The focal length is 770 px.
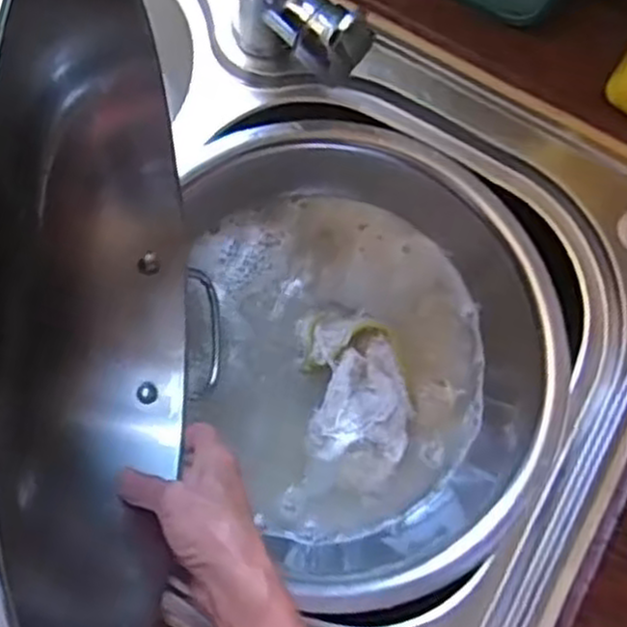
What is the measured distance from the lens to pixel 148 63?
0.401 metres

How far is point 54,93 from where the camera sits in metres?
0.362

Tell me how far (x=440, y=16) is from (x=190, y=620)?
444 mm

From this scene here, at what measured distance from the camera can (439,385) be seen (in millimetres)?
610

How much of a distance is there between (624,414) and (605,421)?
0.49 inches

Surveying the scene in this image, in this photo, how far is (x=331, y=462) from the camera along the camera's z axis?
1.901ft

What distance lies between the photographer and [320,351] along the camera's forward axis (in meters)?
0.593

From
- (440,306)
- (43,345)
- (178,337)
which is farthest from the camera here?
(440,306)

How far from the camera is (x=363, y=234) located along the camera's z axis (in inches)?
24.32

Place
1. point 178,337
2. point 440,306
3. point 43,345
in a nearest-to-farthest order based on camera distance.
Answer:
point 43,345 → point 178,337 → point 440,306

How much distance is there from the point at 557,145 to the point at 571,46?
2.77 inches

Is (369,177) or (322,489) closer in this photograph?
(322,489)

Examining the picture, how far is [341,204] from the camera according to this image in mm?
617

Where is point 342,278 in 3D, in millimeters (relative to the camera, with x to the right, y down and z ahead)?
(21, -29, 602)

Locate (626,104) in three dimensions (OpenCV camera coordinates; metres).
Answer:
(0.212, -0.145, 0.537)

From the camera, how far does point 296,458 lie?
59.6cm

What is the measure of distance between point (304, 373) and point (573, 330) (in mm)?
193

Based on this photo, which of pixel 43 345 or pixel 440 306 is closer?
pixel 43 345

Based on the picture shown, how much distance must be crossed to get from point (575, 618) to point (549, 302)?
197 millimetres

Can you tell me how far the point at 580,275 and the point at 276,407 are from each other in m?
0.238

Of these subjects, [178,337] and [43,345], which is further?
[178,337]

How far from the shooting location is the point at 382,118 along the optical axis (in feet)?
1.834

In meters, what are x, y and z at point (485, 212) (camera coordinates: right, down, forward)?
(0.121, -0.075, 0.562)
